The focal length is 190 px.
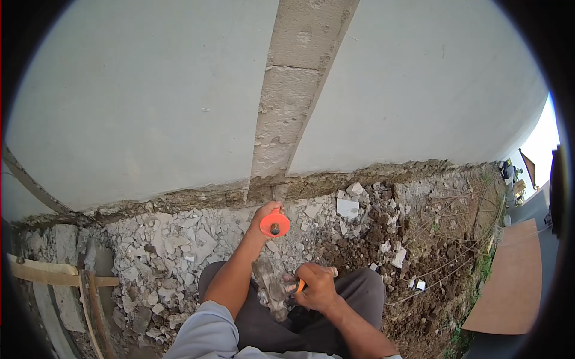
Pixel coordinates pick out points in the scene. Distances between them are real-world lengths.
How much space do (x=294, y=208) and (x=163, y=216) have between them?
1.737ft

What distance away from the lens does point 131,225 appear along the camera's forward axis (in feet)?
1.661

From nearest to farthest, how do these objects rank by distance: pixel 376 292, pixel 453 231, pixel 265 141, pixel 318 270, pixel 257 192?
pixel 318 270 < pixel 265 141 < pixel 376 292 < pixel 257 192 < pixel 453 231

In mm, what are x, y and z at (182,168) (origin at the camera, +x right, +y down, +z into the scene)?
(-237, -52, 390)

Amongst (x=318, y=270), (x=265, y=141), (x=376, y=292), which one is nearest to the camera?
(x=318, y=270)

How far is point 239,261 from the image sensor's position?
43.3 centimetres

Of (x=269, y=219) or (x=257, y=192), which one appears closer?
(x=269, y=219)

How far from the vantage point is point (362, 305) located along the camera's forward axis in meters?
0.436

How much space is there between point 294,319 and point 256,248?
0.379 meters

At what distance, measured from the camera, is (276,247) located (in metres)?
0.753

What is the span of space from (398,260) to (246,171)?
76.2cm

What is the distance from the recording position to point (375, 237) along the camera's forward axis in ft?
2.237

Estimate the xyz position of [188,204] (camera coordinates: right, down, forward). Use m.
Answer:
(-0.319, 0.048, 0.569)

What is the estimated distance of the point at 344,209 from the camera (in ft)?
2.627

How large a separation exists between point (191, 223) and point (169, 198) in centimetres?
11.9

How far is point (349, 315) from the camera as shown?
0.308 metres

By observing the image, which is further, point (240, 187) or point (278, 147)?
point (240, 187)

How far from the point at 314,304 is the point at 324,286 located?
48 millimetres

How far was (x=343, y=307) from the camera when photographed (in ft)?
1.057

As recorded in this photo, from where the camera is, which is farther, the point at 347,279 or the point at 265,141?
the point at 347,279

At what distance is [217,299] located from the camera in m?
0.360

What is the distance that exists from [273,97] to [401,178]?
37.03 inches

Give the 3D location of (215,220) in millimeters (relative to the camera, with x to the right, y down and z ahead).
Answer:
(-244, 107, 640)
